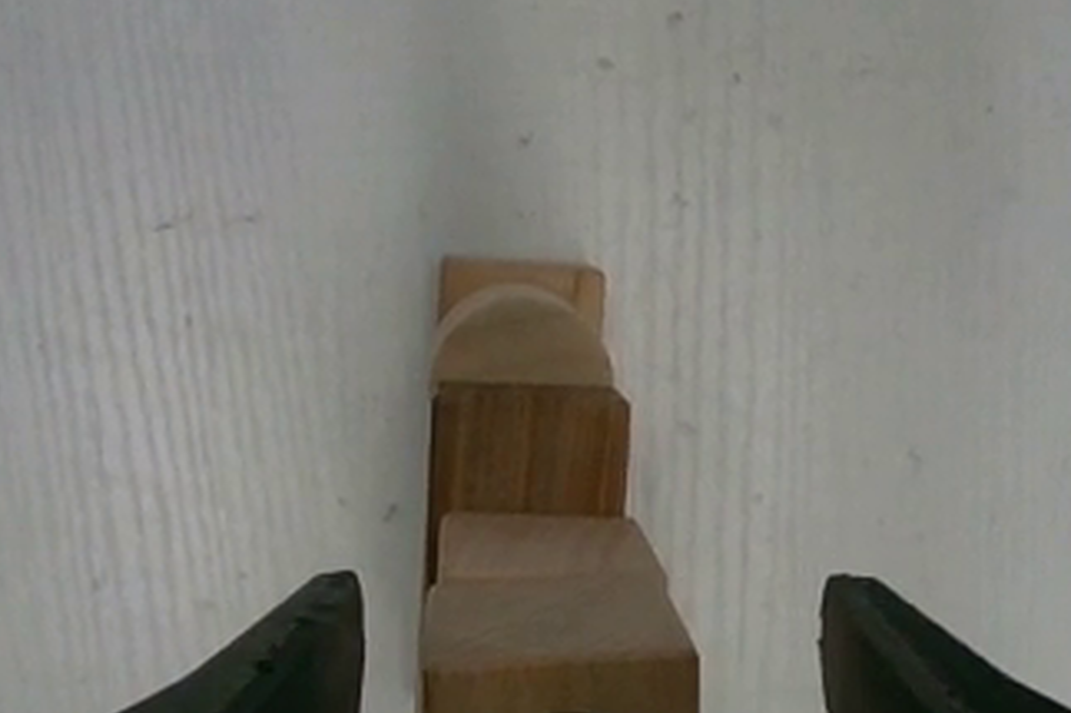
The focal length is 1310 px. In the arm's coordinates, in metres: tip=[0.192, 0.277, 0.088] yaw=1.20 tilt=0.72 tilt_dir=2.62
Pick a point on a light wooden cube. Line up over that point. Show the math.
Light wooden cube: pixel (558, 681)
Spot straight below the gripper: (565, 480)
Error right in the image ≈ -0.007 m
Error up in the image ≈ -0.008 m
Image right, in the arm's axes = (cos(yaw), sin(yaw)) = (cos(1.20), sin(1.20)) = (0.362, 0.932)
Image up, in the arm's axes = (-sin(yaw), cos(yaw)) = (-0.932, 0.362)
Move = error right × image right + error up × image up = -0.007 × (0.362, 0.932) + (-0.008) × (-0.932, 0.362) = (0.005, -0.009) m
Goal = tip + move = (0.192, 0.277) + (0.005, -0.009) = (0.197, 0.268) m
Distance to move = √(0.005² + (-0.009)²) = 0.010 m
Lined up already (within 0.02 m)? 0.010 < 0.02, so yes
